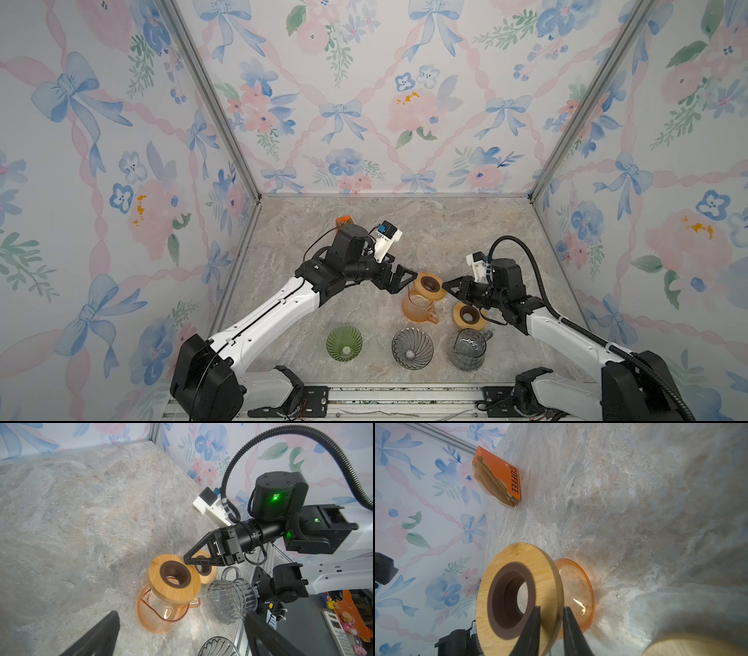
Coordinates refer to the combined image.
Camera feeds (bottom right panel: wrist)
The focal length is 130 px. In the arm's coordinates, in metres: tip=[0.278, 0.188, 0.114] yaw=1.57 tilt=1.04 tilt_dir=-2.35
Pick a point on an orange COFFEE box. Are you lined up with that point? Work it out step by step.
Orange COFFEE box: at (504, 475)
Where the gripper would land if it went straight down: (550, 613)
Error right in the picture: about -0.245 m
Error up in the picture: about 0.256 m
Picture right, in the arm's axes = (cos(yaw), sin(yaw)) = (cos(1.57), sin(1.57)) = (0.001, 1.000)
Picture up, in the arm's axes = (-sin(yaw), cos(yaw)) = (-1.000, 0.001)
Move = error right * picture right + error up * picture up = -0.245 * (0.001, 1.000) + 0.256 * (-1.000, 0.001) = (-0.256, -0.245) m
New position = tip + move = (0.278, 0.188) + (-0.256, -0.245) = (0.022, -0.057) m
Length of the move = sqrt((-0.256)^2 + (-0.245)^2) = 0.354 m
Lined up (within 0.02 m)? 0.354 >= 0.02, so no
